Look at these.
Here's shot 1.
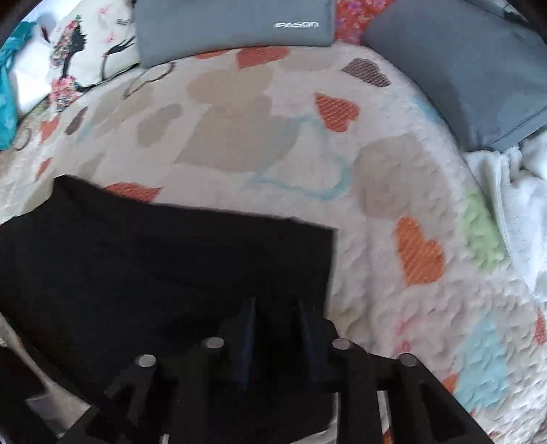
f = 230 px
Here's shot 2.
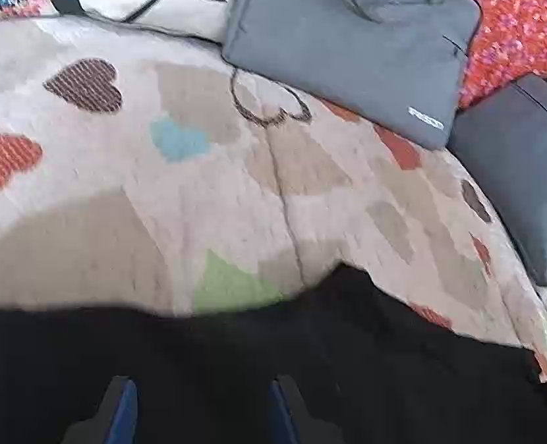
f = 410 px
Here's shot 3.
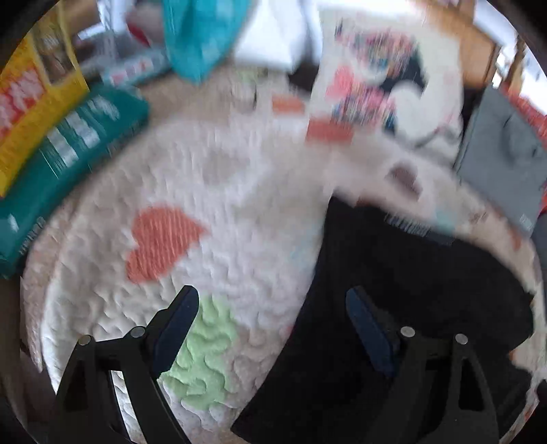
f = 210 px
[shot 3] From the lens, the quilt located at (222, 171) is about 264 mm away.
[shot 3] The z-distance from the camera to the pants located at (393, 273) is 205 mm.
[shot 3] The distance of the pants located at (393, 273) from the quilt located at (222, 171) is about 245 mm.
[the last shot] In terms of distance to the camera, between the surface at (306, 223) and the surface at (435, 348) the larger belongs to the surface at (306, 223).
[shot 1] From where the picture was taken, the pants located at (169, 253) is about 154 mm away.
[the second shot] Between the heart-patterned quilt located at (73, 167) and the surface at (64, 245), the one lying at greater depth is the heart-patterned quilt located at (73, 167).
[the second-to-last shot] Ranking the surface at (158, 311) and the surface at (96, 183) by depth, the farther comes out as the surface at (96, 183).
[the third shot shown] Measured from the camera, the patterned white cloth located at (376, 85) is 308 mm away.
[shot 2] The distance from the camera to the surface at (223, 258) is 264 mm.
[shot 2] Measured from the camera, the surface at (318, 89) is 502 mm away.
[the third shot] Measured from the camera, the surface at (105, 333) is 133 mm away.
